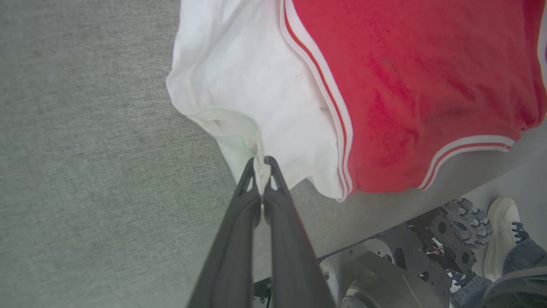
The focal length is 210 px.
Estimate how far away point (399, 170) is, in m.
0.15
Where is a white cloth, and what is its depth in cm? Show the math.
Position in the image: (242, 84)
Opposite edges: (202, 126), (312, 76)
Apparent size = sqrt((312 - 202)**2 + (126 - 76)**2) = 121 px
Physical size ~ 8.0 cm
Depth = focal length * physical size / apparent size = 210 * 8.0 / 121 = 13.9 cm
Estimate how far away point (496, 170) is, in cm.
23.2
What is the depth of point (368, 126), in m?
0.15
